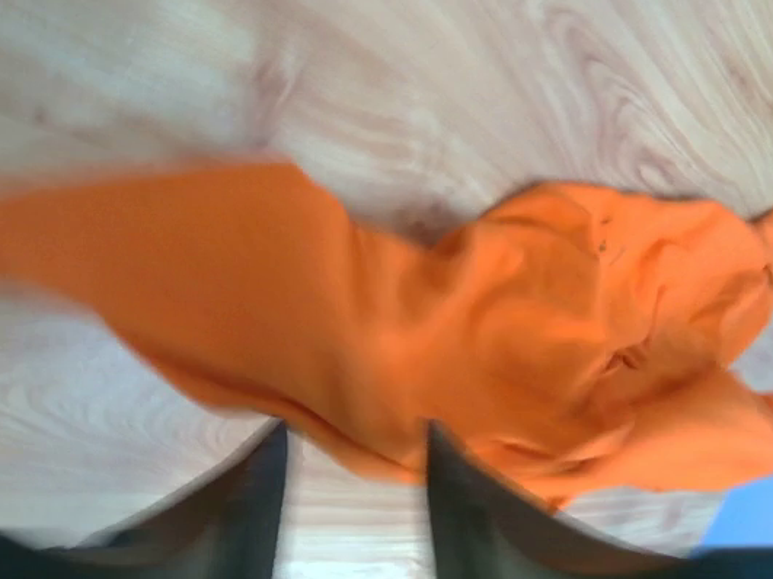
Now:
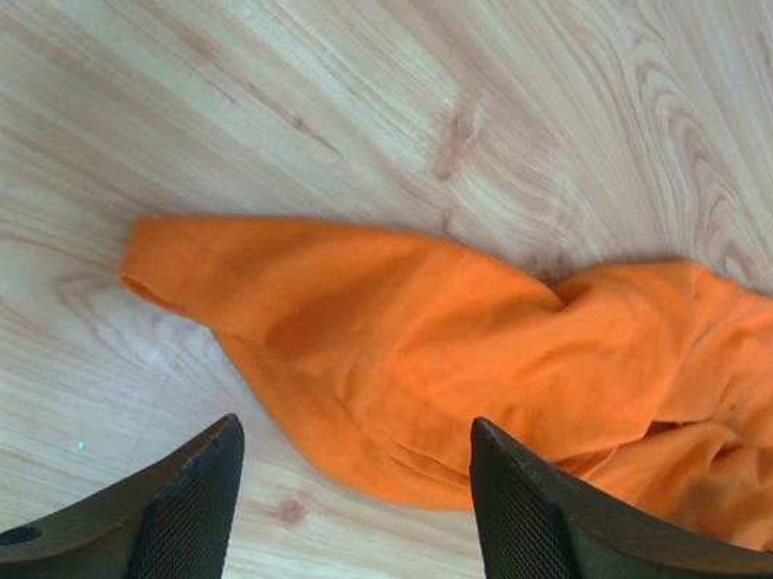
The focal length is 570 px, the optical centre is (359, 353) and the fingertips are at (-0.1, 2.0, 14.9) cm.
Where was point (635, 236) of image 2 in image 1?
[526, 164]
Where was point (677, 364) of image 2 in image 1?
[597, 294]
